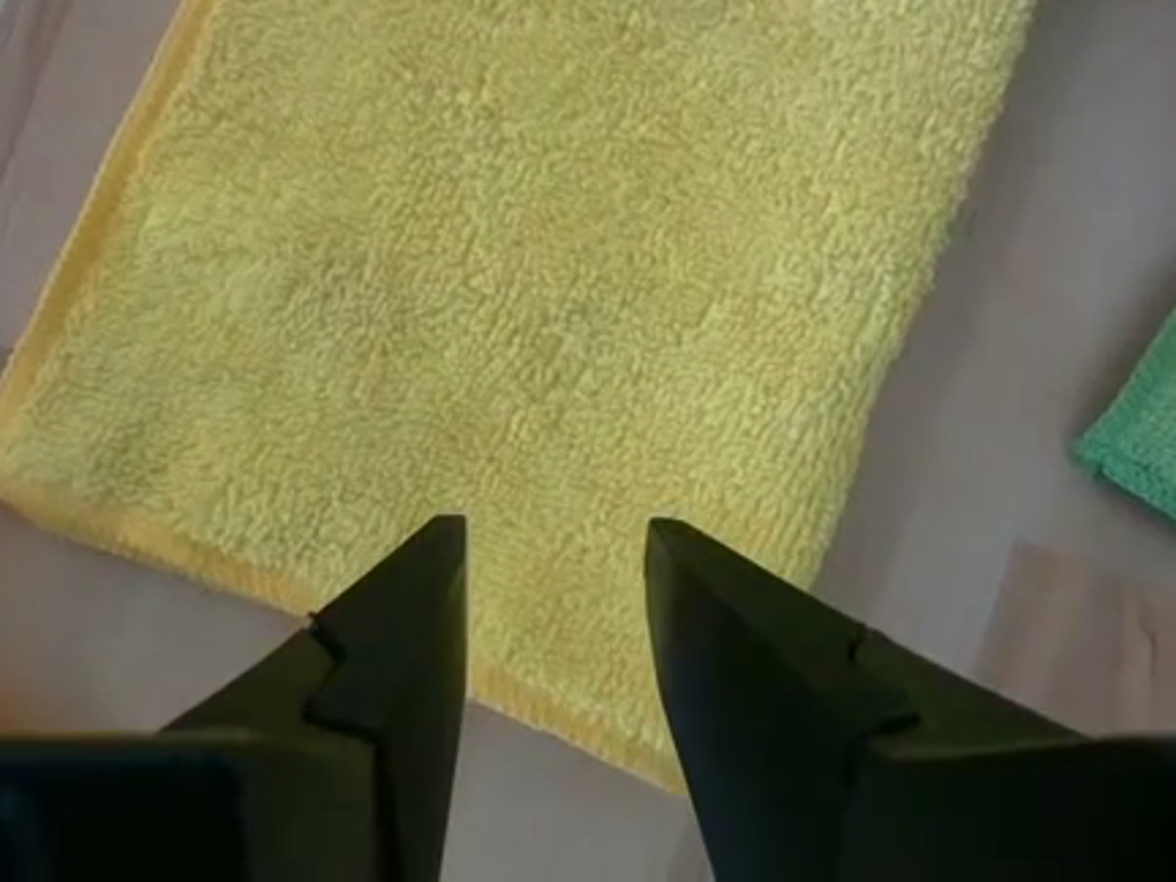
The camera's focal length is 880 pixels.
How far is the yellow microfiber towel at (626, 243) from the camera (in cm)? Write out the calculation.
Actual span ~ 15.0 cm
Edge pixels: (160, 48), (891, 355)
Span in the image = sqrt((891 - 160)**2 + (355 - 48)**2) = 793 px
Depth = focal length * actual span / span in the image = 880 * 15.0 / 793 = 16.6 cm
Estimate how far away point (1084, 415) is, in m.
0.172
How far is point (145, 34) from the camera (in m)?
0.168
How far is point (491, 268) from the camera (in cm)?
16.8
